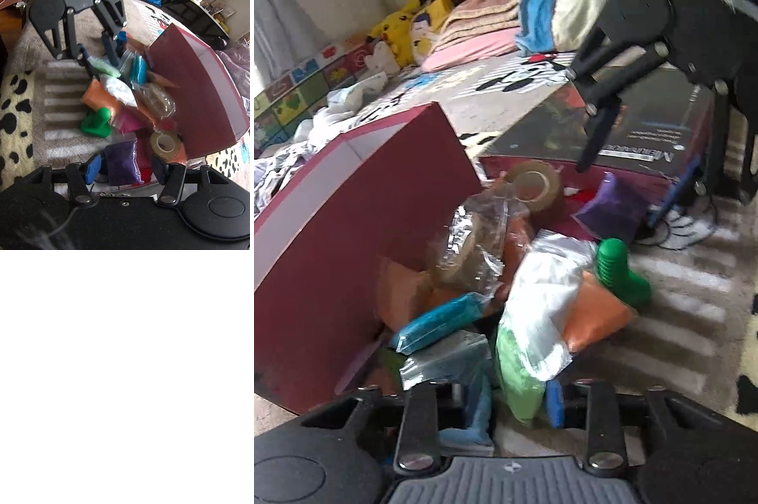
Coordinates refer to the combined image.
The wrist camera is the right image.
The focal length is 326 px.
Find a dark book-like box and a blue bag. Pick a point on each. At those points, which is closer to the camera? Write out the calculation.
Dark book-like box: pixel (623, 129), depth ≈ 26.1 cm
Blue bag: pixel (440, 325), depth ≈ 16.8 cm
Compare the depths: 16.8 < 26.1
Closer to the camera: blue bag
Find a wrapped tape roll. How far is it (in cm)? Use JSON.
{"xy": [467, 251], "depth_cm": 18.7}
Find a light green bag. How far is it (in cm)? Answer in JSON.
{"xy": [519, 381], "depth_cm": 14.1}
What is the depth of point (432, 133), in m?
0.254
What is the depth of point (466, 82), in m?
0.678
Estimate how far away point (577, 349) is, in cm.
15.2
